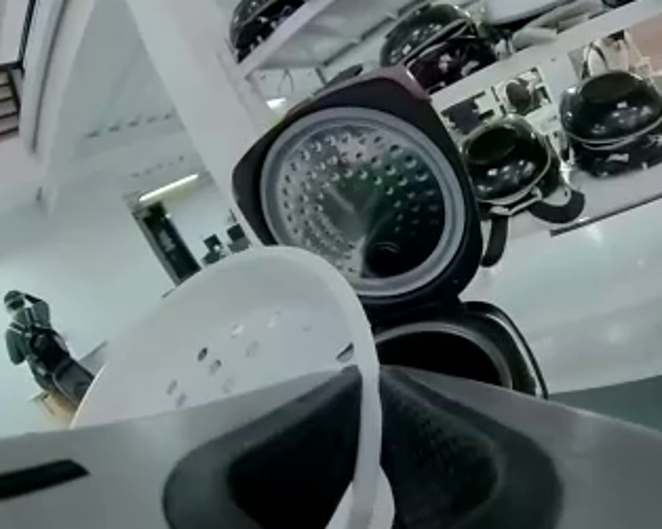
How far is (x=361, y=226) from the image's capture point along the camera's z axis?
36.6 centimetres

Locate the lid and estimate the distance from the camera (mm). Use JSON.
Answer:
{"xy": [359, 182], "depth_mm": 332}

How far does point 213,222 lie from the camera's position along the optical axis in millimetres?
6337

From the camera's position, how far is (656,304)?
69.8 centimetres

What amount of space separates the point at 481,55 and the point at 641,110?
472 mm

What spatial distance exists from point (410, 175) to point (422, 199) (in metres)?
0.029

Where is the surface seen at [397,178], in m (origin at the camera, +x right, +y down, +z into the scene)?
(0.068, -0.088, 0.313)

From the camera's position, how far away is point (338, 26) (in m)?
0.964

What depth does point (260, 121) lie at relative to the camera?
1061mm

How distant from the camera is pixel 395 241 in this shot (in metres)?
0.363

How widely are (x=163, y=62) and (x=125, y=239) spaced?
378.2 cm

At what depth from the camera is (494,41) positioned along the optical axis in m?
0.663

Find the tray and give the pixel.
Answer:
[241,340]

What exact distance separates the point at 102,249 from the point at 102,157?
4.298ft

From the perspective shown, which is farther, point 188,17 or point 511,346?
point 188,17

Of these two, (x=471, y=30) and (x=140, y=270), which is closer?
(x=471, y=30)

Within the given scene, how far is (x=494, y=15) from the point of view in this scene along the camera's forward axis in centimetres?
59.6

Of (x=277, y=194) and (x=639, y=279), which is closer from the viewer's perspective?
(x=277, y=194)

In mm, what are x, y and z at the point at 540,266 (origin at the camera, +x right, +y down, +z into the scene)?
(895, 32, 1209)
